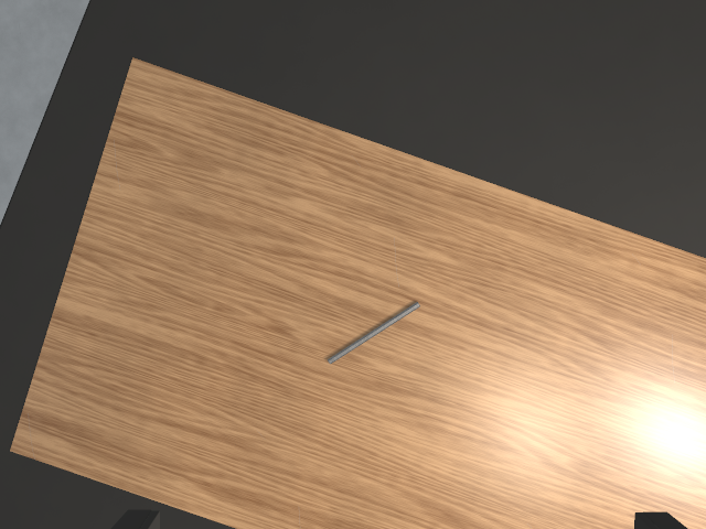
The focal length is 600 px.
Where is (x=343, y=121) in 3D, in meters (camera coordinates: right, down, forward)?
(-0.006, -0.087, 0.365)

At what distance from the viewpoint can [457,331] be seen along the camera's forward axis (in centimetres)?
37.5

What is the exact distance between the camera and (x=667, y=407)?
379 mm

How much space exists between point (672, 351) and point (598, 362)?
46 mm

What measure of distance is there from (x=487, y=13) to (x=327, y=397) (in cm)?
25.3

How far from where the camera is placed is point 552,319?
37.5cm

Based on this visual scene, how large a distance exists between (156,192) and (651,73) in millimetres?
307

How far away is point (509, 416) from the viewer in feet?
1.244

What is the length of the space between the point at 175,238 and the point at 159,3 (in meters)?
0.141

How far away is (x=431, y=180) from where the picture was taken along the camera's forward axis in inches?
14.47

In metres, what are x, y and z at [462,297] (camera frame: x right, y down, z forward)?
(0.068, 0.020, 0.373)

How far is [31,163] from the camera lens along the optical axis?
36.6cm

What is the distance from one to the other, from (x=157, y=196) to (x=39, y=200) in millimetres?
74

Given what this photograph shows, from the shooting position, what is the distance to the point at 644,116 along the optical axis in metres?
0.366

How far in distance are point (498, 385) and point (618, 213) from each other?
0.128 m

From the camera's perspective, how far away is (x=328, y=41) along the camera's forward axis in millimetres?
361

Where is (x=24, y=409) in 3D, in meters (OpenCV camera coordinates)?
(-0.208, 0.092, 0.377)

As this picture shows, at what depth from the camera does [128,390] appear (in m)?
0.377
